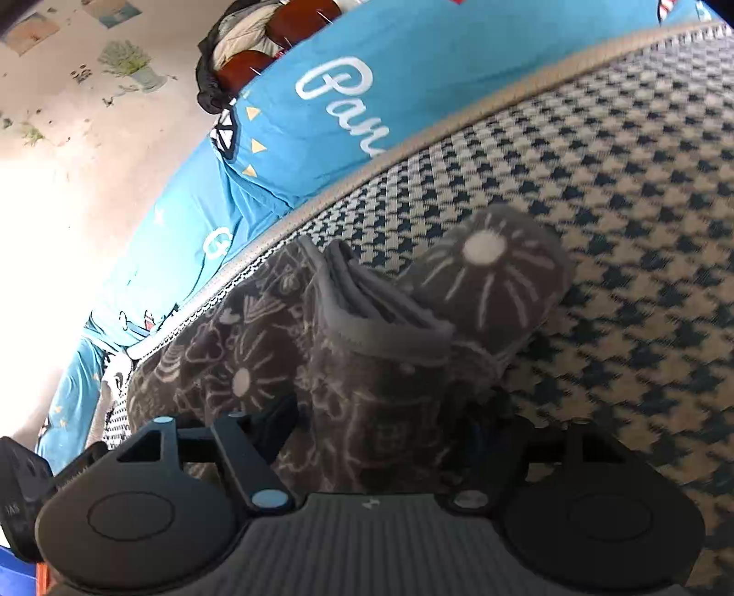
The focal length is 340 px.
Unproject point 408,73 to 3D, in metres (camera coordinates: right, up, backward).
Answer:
(0.042, 0.259, -0.293)

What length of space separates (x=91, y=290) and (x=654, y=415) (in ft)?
4.809

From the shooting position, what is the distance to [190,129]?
137.6 centimetres

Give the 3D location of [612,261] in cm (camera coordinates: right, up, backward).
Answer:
(12.7, 3.0, -14.4)

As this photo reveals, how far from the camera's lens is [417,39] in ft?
0.873

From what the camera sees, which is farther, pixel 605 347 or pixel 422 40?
pixel 422 40

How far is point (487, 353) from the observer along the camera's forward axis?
0.110 m

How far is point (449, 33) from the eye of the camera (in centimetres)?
25.4

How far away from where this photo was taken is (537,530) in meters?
0.045

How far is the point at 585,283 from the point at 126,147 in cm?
170.9

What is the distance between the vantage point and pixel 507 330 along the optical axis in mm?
111

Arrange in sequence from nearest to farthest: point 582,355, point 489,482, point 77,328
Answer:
1. point 489,482
2. point 582,355
3. point 77,328

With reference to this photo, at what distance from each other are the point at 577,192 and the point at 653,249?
66 millimetres

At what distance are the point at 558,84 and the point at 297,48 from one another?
0.293 meters

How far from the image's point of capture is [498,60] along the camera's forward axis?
26.0 centimetres

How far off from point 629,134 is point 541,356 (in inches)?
7.09

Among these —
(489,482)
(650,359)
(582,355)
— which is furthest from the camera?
(582,355)

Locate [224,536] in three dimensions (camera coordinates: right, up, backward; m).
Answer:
(-0.024, -0.036, -0.045)

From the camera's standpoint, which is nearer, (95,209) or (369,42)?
(369,42)

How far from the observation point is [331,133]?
352 millimetres

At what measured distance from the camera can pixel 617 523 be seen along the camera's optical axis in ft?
0.134

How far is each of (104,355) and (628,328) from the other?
1026 millimetres
